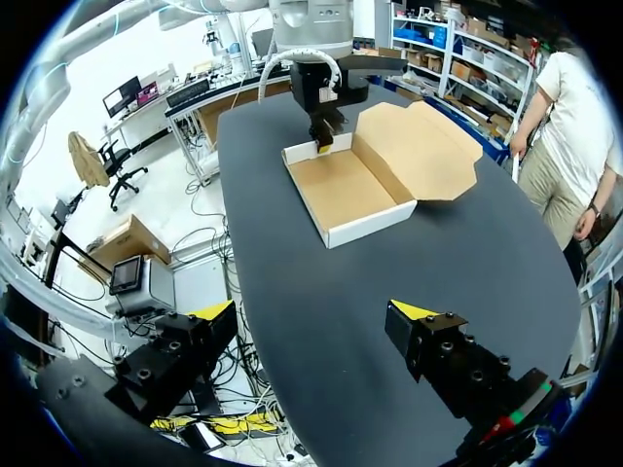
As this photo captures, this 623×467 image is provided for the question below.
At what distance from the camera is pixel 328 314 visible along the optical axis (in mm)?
225

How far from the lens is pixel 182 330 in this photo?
0.200 feet

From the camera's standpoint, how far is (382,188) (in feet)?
1.088

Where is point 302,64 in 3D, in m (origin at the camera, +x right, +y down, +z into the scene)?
(-0.015, -0.217, 0.196)

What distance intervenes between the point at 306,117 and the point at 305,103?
30.4 cm

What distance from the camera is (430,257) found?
25.5 cm

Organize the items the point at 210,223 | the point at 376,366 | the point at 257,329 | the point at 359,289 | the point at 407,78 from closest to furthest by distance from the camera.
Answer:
the point at 376,366, the point at 257,329, the point at 359,289, the point at 210,223, the point at 407,78

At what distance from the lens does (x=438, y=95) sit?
6.305 ft

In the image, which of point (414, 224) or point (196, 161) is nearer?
point (414, 224)

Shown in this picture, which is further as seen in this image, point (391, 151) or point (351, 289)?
point (391, 151)

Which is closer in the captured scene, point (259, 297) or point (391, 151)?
point (259, 297)

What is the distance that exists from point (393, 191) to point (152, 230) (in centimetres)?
175.5

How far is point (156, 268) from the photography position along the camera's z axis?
2.686 ft

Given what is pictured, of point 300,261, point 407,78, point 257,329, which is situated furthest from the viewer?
point 407,78

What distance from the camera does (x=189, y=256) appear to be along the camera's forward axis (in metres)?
1.121

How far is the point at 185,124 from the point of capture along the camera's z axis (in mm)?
2016

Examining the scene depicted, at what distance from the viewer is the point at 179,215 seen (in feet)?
4.450

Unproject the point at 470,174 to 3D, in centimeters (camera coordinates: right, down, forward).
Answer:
(24.2, -9.2, 23.9)

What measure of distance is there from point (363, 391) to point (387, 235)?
0.682 feet

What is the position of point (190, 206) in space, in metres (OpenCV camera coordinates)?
(-0.969, -0.215, 1.396)

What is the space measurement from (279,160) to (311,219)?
16.9cm

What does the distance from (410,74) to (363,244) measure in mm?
3593

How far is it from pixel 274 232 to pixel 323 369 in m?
0.195
